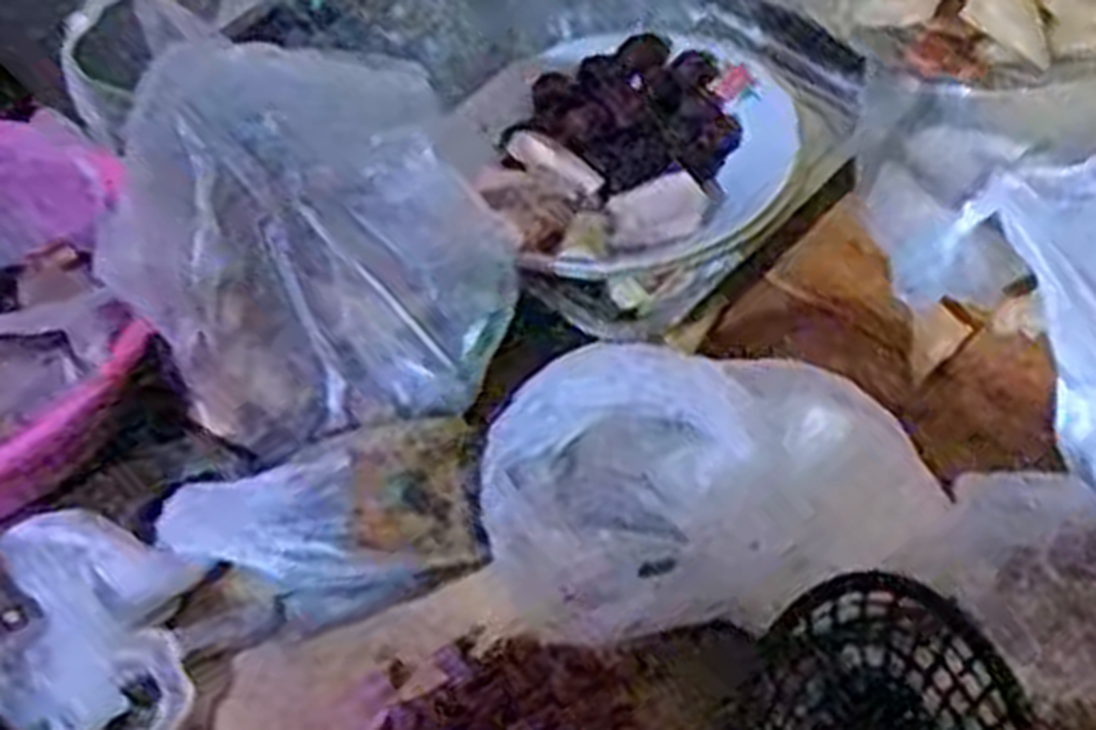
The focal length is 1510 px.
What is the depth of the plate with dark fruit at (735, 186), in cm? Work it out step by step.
Edge pixels: (443, 137), (805, 137)
True size ≈ 21.6 cm
Size in pixels = 805 − 443 = 362 px
Depth = focal length × true size ÷ size in pixels = 1510 × 21.6 ÷ 362 = 90.1 cm
